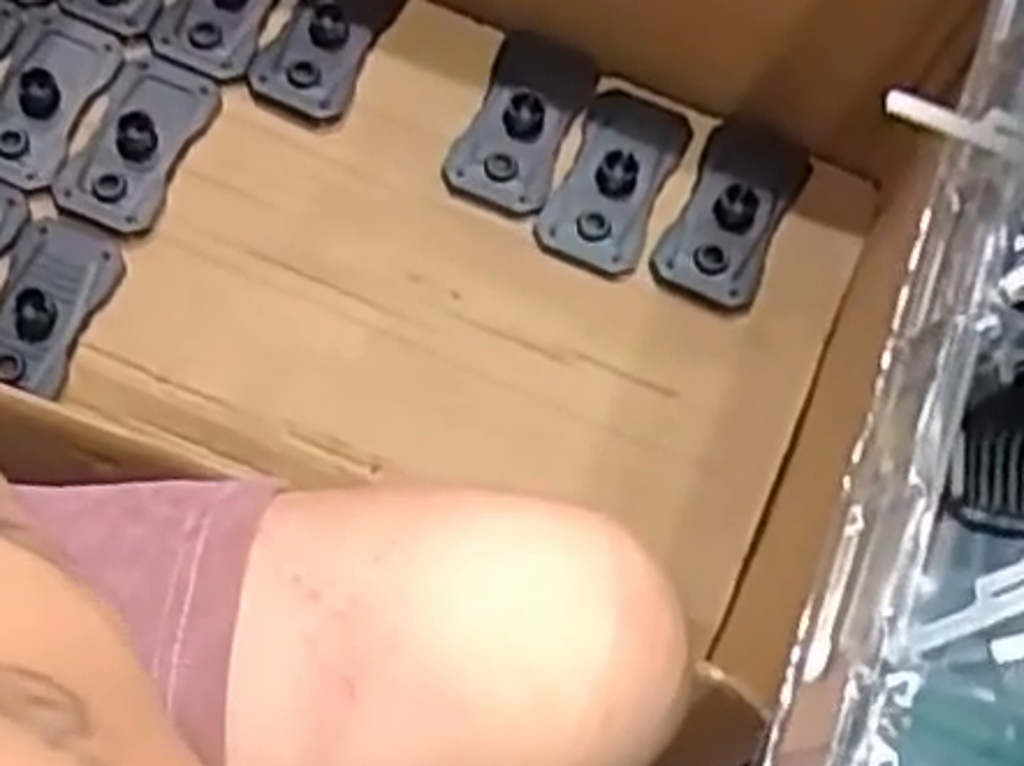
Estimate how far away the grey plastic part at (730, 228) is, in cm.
77.6
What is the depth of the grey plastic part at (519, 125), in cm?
78.8
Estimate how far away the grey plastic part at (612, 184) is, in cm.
78.2
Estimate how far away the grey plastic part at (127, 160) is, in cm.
77.6
